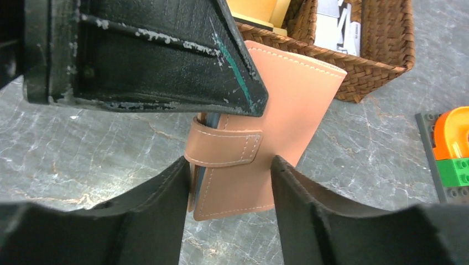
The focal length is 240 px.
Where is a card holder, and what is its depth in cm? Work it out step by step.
Pixel: (235, 149)
Edge pixels: (201, 220), (294, 53)
Apparent span = √((294 − 201)² + (220 − 53)²) = 191 px
Physical span ≈ 10.3 cm
Distance = focal length × physical span / apparent span = 240 × 10.3 / 191 = 12.9 cm
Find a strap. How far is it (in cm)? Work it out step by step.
Pixel: (219, 148)
Edge pixels: (187, 139), (256, 153)
Apparent span = √((256 − 187)² + (153 − 139)²) = 70 px
Physical span ≈ 3.7 cm
Distance = focal length × physical span / apparent span = 240 × 3.7 / 70 = 12.7 cm
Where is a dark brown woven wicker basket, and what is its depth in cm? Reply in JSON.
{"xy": [380, 15], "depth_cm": 30.0}
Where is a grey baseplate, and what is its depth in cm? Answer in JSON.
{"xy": [452, 194], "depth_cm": 27.9}
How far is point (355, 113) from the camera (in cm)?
29.9
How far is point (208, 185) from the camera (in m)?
0.13
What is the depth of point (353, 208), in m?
0.07
